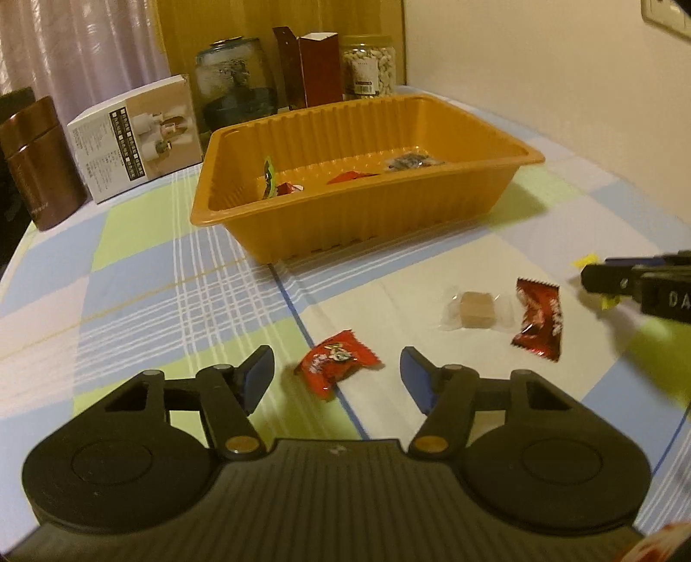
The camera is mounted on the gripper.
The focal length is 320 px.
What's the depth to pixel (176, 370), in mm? 183 millimeters
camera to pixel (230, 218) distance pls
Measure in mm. 184 millimeters
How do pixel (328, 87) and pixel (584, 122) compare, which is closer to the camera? pixel (584, 122)
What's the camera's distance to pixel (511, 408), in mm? 69 millimeters
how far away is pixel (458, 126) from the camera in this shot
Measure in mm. 310 millimeters
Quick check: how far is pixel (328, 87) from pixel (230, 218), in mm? 406 millimeters
